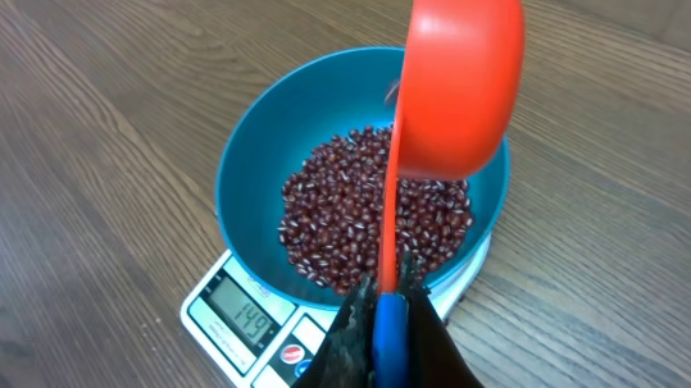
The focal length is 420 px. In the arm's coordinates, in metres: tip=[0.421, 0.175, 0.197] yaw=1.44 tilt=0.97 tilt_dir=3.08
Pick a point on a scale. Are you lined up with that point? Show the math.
Scale: at (259, 332)
Going straight down, the gripper lands at: (431, 368)
Error right in the picture ≈ -0.115 m
Error up in the picture ≈ 0.020 m
Picture right, in the arm's axes = (cos(yaw), sin(yaw)) = (cos(1.44), sin(1.44)) = (0.130, 0.991)
Picture up, in the arm's axes = (-sin(yaw), cos(yaw)) = (-0.991, 0.130)
Move = error right × picture right + error up × picture up = -0.115 × (0.130, 0.991) + 0.020 × (-0.991, 0.130) = (-0.035, -0.111) m
Goal = tip + move = (0.421, 0.175) + (-0.035, -0.111) = (0.386, 0.064) m
Distance to move = √((-0.035)² + (-0.111)²) = 0.116 m
Lined up (within 0.02 m)? 0.116 ≥ 0.02, so no
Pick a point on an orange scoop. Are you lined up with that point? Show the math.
Orange scoop: at (464, 37)
Going straight down, the gripper lands at: (431, 368)
Error right in the picture ≈ 0.018 m
Error up in the picture ≈ 0.060 m
Picture right, in the arm's axes = (cos(yaw), sin(yaw)) = (cos(1.44), sin(1.44)) = (0.130, 0.991)
Picture up, in the arm's axes = (-sin(yaw), cos(yaw)) = (-0.991, 0.130)
Move = error right × picture right + error up × picture up = 0.018 × (0.130, 0.991) + 0.060 × (-0.991, 0.130) = (-0.057, 0.026) m
Goal = tip + move = (0.421, 0.175) + (-0.057, 0.026) = (0.364, 0.201) m
Distance to move = √((-0.057)² + 0.026²) = 0.063 m
Lined up (within 0.02 m)? 0.063 ≥ 0.02, so no
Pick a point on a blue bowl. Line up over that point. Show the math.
Blue bowl: at (322, 101)
Going straight down, the gripper lands at: (431, 368)
Error right in the picture ≈ -0.070 m
Error up in the picture ≈ 0.166 m
Picture right, in the arm's axes = (cos(yaw), sin(yaw)) = (cos(1.44), sin(1.44)) = (0.130, 0.991)
Picture up, in the arm's axes = (-sin(yaw), cos(yaw)) = (-0.991, 0.130)
Move = error right × picture right + error up × picture up = -0.070 × (0.130, 0.991) + 0.166 × (-0.991, 0.130) = (-0.174, -0.048) m
Goal = tip + move = (0.421, 0.175) + (-0.174, -0.048) = (0.247, 0.127) m
Distance to move = √((-0.174)² + (-0.048)²) = 0.180 m
Lined up to begin with (within 0.02 m)? 0.180 ≥ 0.02, so no
